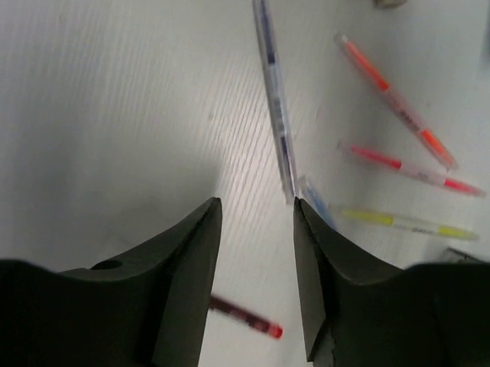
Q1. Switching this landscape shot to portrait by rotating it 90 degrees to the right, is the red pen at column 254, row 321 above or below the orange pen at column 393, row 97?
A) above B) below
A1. A) above

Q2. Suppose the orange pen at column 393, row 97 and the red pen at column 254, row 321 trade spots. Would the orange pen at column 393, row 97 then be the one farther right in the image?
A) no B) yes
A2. A) no

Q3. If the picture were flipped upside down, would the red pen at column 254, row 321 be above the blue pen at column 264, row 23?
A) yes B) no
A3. A) yes

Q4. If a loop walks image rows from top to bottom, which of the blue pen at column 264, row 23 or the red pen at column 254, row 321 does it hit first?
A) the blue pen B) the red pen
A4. A) the blue pen

